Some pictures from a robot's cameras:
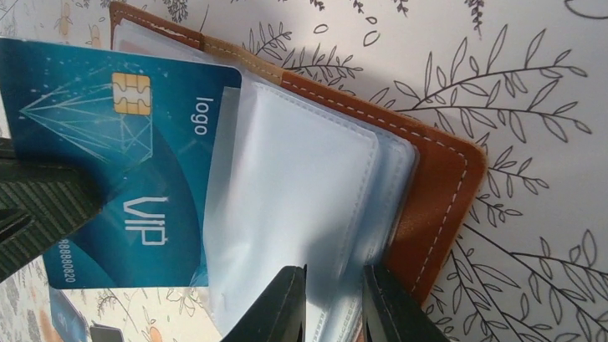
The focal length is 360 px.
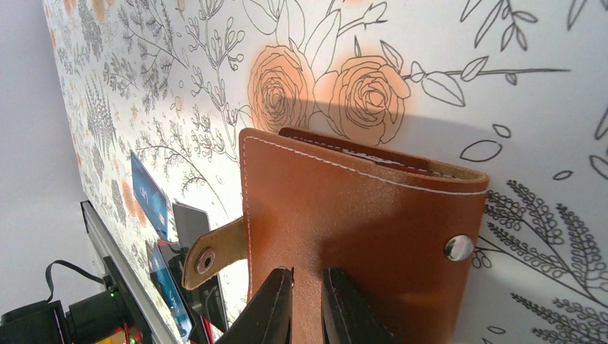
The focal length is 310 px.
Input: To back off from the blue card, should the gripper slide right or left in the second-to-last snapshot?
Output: Right.
